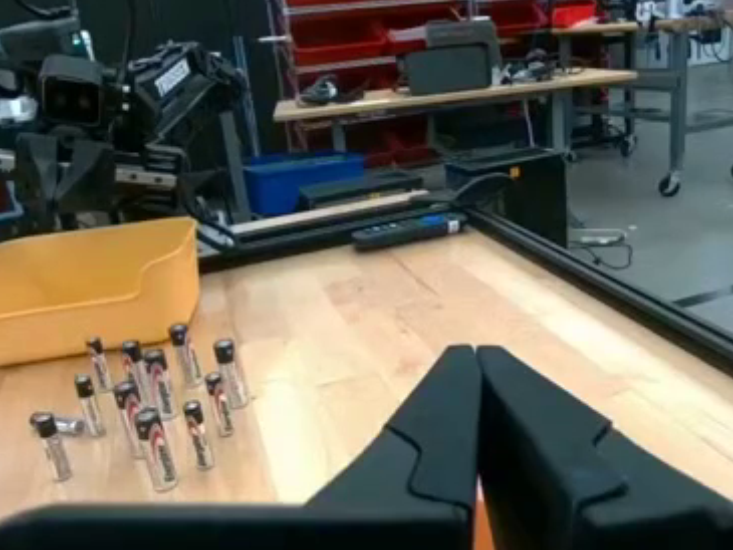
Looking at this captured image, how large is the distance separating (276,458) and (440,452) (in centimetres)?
35.1

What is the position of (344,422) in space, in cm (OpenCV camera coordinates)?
(-1.3, 9.6, 42.8)

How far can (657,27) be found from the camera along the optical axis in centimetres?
317.4

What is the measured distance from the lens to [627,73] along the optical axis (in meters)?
3.104

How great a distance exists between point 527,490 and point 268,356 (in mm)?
469

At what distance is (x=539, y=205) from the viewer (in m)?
2.492

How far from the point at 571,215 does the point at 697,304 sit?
1192 millimetres

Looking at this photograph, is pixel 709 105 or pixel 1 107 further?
pixel 709 105

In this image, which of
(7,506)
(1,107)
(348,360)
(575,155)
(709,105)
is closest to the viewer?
(7,506)

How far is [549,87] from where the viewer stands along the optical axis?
288.8cm

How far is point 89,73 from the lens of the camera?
539mm

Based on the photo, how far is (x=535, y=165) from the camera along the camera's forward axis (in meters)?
2.441

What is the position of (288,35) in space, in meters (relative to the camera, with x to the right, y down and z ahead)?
(-0.396, -1.240, 3.356)

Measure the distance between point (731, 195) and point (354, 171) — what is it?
210.2cm

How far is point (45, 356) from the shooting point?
56.7cm

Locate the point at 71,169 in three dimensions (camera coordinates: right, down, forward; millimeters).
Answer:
(-230, -83, 525)

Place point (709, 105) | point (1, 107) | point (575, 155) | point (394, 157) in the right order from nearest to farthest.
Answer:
point (1, 107) → point (394, 157) → point (709, 105) → point (575, 155)

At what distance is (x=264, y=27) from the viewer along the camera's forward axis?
3.606m

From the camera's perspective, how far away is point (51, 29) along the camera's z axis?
580 mm

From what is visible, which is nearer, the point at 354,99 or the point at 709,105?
the point at 354,99

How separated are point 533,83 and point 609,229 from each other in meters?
0.799

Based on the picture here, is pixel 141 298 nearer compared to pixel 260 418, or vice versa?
pixel 260 418

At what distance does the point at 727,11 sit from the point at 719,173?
939 millimetres
